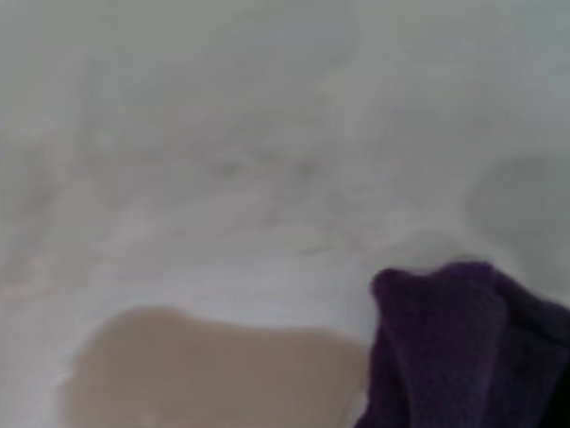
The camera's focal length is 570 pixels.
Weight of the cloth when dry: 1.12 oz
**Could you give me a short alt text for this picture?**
A crumpled dark cloth lies beside a tan patch on a pale, smudged surface.

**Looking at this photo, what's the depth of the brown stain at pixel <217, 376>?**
0.231 metres

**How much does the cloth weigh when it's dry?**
The cloth weighs 1.12 oz when dry.

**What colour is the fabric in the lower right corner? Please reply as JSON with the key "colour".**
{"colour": "purple"}

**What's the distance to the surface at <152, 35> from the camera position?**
0.262 metres

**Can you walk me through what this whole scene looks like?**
A pale greyish-white surface with faint smudges fills most of the blurry view. A smooth tan patch spreads along the bottom, and a folded dark purple cloth sits in the lower right corner.

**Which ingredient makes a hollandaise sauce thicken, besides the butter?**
Egg yolks

